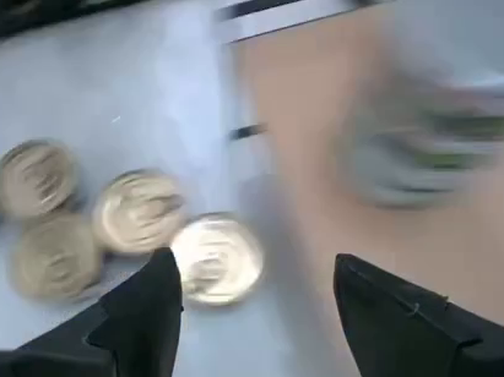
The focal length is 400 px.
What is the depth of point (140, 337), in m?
0.071
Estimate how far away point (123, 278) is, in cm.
40.6
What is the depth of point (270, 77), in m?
0.299
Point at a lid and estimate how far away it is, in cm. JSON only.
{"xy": [216, 247], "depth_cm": 36.5}
